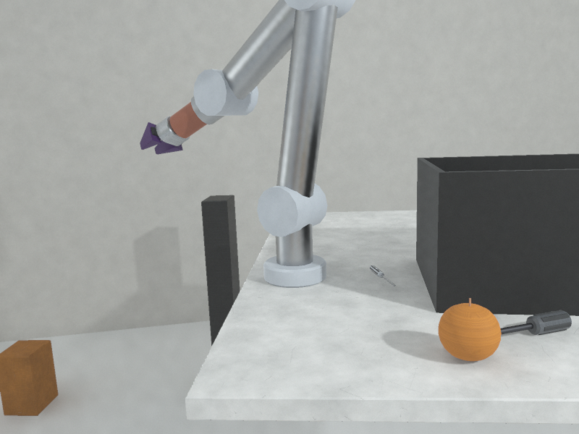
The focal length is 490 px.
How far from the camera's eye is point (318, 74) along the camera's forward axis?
0.827 meters

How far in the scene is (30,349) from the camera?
216.2 cm

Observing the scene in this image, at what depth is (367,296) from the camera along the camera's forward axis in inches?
33.18

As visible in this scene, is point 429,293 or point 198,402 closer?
point 198,402

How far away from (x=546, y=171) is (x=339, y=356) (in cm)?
39.6

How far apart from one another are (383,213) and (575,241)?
89.8cm

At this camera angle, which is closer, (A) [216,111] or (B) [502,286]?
(B) [502,286]

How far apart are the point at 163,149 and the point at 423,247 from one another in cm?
63.4

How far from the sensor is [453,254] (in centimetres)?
73.7

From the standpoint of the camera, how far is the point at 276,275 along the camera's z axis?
2.959ft

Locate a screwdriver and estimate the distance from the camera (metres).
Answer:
[543,323], 0.658 metres

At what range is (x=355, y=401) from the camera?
0.534 meters

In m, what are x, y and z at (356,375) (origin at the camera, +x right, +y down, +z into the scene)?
(0.080, 0.190, 0.580)

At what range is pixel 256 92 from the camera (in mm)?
1041

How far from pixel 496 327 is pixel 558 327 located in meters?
0.144

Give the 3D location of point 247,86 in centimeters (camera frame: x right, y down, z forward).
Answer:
(-8.5, -26.1, 96.8)

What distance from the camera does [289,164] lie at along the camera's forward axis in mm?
873

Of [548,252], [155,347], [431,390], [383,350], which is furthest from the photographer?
[155,347]
